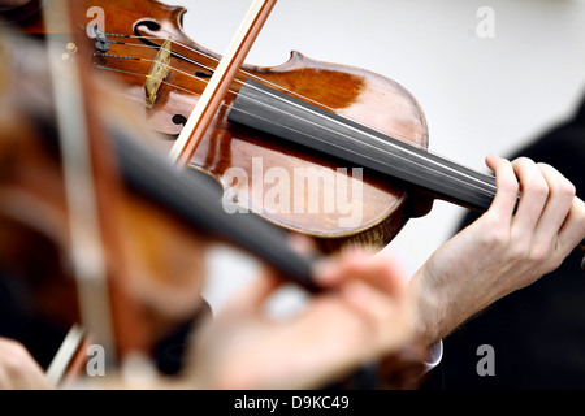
At what distance from the camera does the violin bridge appear (m)? Number only. -> 0.50
what depth is point <339, 278> at
Use m. Number only. -> 0.28
distance camera point <196, 63>
Use m. Number only. -> 0.52
Could you estimate how far point <104, 241> is from the camera (m)? Number only. -> 0.26
Give me the direct distance from the violin bridge at <157, 73> to point <104, 241>. Use m. Number only. -> 0.26
Please report the distance between the lens and point <38, 137>. Use m. Number only. -> 0.26
